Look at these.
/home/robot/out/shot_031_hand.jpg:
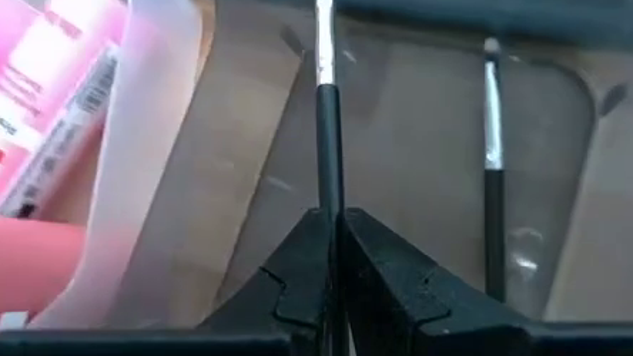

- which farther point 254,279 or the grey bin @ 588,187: The grey bin @ 588,187.
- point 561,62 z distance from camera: 0.175m.
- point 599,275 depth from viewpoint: 0.160m.
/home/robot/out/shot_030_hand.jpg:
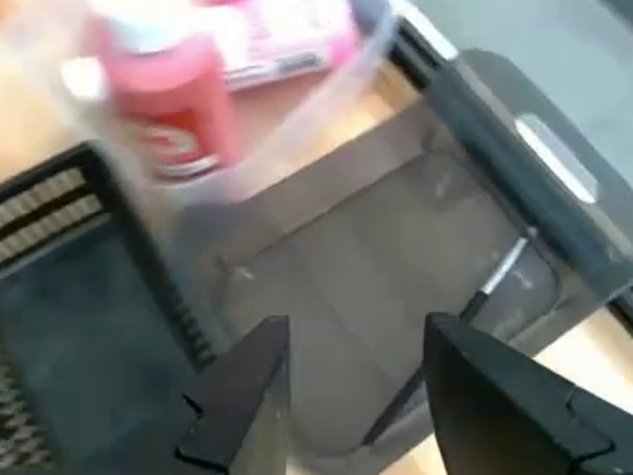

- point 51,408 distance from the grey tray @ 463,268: 0.238m.
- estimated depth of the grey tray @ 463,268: 0.343m.
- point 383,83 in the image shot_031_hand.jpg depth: 0.197m.
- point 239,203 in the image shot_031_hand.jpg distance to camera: 0.207m.
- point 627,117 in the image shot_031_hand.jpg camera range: 0.165m.
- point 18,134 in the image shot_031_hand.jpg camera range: 0.195m.
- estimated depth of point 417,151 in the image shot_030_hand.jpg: 0.371m.
